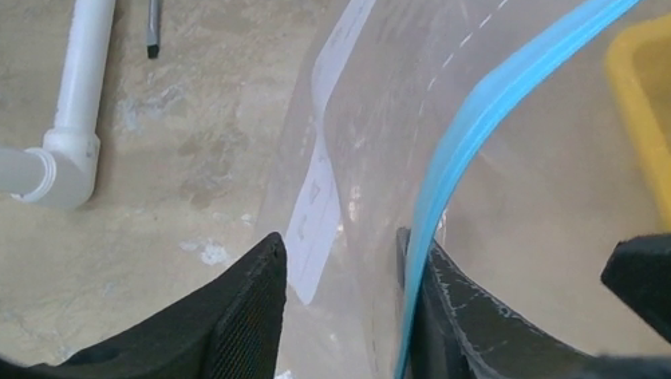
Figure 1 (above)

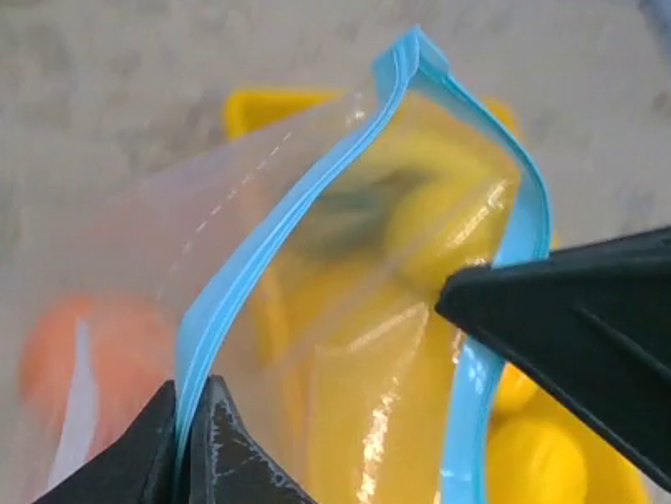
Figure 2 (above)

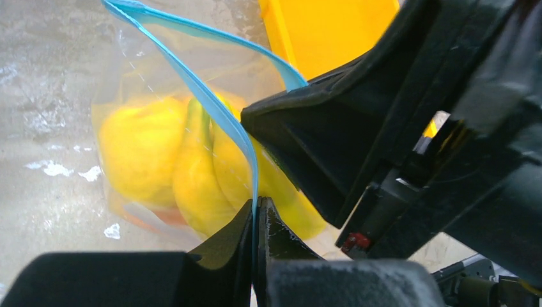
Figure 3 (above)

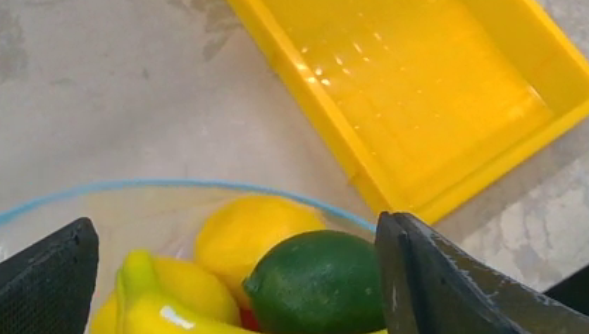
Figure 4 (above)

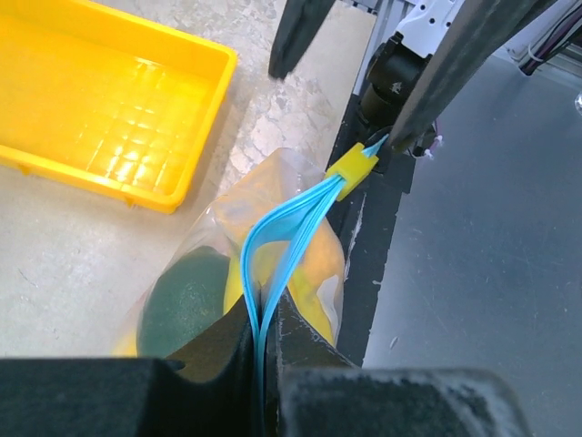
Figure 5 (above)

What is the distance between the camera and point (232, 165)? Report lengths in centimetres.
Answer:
53 cm
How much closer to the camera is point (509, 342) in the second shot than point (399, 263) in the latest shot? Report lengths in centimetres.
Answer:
31 cm
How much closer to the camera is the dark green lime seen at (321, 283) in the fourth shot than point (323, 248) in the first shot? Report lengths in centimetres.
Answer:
8 cm
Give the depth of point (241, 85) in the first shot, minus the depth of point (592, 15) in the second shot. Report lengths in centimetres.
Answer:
-44 cm
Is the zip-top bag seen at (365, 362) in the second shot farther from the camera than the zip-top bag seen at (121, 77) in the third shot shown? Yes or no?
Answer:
No
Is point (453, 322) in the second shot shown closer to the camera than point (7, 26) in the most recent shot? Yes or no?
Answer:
Yes
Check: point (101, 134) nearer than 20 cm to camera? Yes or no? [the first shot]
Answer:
No
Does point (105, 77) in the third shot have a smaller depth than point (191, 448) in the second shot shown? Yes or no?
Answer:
No
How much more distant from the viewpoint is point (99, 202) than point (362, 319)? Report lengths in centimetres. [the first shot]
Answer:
6 cm
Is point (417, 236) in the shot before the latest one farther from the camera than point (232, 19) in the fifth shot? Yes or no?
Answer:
No
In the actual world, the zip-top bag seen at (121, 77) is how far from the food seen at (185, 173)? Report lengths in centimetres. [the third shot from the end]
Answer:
25 cm
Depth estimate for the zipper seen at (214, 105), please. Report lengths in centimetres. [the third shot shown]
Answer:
15 cm
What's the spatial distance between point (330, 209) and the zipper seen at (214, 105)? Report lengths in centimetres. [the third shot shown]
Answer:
8 cm
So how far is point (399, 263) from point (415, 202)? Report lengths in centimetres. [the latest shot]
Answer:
10 cm
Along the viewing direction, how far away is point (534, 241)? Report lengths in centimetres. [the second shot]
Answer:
21 cm
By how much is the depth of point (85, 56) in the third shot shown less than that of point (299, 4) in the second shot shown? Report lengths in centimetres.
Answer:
32 cm
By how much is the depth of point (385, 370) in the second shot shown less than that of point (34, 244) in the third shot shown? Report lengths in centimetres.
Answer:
7 cm
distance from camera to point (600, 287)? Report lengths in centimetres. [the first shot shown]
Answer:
32 cm
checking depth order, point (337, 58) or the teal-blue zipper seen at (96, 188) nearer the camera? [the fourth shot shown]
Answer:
The teal-blue zipper seen at (96, 188)
